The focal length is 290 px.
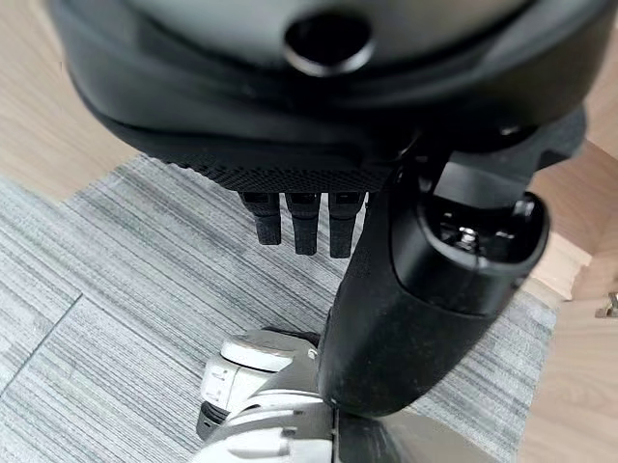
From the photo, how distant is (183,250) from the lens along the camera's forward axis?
1.789 ft

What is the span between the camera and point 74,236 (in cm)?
53.5

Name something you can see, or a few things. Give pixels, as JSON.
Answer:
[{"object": "floor", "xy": [116, 288]}]

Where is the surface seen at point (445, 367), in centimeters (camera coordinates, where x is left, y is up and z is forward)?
(-2.9, -2.9, 6.9)

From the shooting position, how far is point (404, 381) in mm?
76

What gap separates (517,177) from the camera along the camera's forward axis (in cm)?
5.0

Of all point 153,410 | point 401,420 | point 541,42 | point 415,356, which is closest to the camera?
point 541,42

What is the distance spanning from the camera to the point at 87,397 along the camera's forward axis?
0.485 metres

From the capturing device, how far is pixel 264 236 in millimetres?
181

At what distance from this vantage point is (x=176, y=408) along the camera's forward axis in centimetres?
49.3

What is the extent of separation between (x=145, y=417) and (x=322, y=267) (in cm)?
38.6

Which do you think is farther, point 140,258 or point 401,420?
point 140,258

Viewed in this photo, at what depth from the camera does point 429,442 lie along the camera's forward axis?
0.093 m

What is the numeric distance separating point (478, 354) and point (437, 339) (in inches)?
23.29

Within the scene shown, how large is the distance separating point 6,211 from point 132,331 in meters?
0.332

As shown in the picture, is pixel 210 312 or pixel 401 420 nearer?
pixel 401 420

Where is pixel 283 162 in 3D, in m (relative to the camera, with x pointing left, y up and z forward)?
(0.009, 0.018, 0.065)

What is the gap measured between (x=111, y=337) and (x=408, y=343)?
1.971 ft
